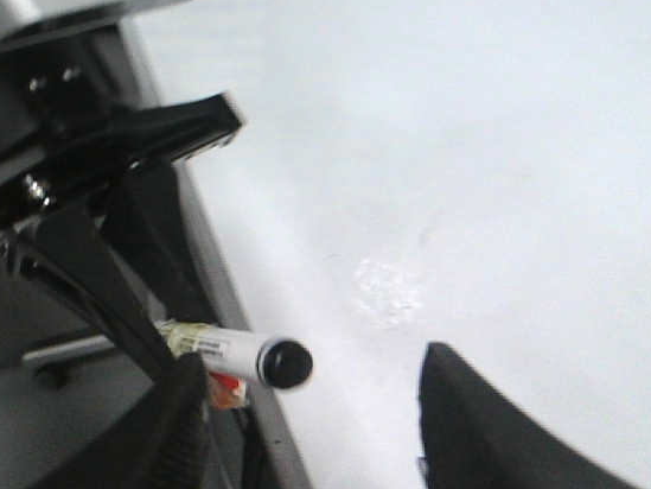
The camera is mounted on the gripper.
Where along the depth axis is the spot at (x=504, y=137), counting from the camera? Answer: 39.1 cm from the camera.
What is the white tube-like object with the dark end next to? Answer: It is next to the black mechanical parts on the left side of the view.
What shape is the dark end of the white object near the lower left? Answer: The dark end looks rounded, like the end of a short cylinder.
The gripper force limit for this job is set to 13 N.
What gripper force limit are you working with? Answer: The gripper force limit for this job is 13 N.
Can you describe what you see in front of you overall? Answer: A pale, mostly empty surface fills much of the view, with a faint bright patch near the middle. On the left are black mechanical-looking parts and a white tube-like object with a dark end, and blurry dark shapes reach in from the bottom edge.
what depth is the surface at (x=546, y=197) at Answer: 35.9 cm.
